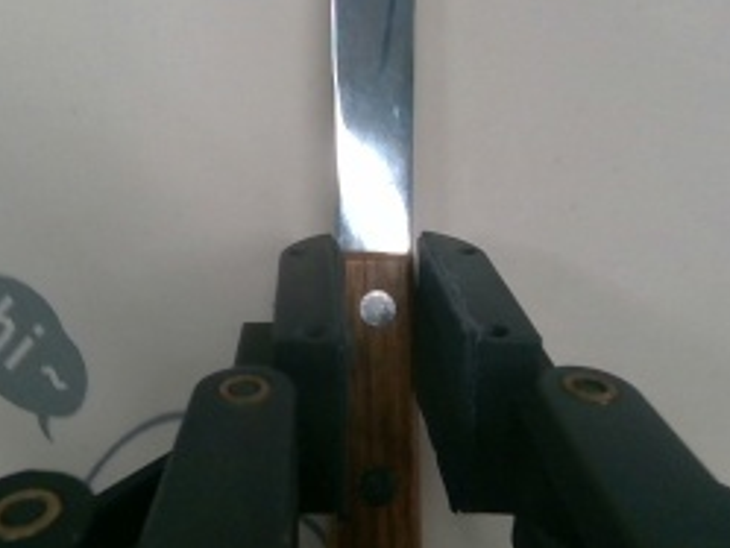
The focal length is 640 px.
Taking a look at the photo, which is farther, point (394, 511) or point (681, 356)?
point (681, 356)

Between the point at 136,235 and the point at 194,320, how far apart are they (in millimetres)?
21

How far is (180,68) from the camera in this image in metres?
0.125

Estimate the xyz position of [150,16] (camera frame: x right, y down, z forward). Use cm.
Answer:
(-4.4, -5.3, 12.6)

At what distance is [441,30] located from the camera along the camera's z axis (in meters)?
0.125

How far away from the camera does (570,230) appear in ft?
0.396

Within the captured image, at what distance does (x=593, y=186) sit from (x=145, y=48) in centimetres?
9.2

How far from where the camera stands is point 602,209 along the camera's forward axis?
0.121 m

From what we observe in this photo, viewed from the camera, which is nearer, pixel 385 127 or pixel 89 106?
pixel 385 127

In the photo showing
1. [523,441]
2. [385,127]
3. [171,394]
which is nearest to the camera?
[523,441]

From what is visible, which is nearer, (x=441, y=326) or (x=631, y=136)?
(x=441, y=326)

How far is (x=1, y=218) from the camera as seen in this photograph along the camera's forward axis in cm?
12.2

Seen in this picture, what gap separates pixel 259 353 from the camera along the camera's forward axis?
0.275 ft

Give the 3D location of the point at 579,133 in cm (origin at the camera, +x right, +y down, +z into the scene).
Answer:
(4.0, -2.7, 12.3)

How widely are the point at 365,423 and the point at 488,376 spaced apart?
0.074 feet

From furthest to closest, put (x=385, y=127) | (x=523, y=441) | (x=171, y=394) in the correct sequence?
(x=171, y=394) > (x=385, y=127) > (x=523, y=441)

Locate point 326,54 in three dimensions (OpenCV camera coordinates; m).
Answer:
(-0.008, -0.044, 0.125)

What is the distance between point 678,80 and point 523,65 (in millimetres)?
29

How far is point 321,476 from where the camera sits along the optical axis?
74 mm

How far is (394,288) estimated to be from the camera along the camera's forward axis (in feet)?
0.310

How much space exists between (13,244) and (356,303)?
0.074 meters

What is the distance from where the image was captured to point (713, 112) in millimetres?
123

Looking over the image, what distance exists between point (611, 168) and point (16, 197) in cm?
11.6
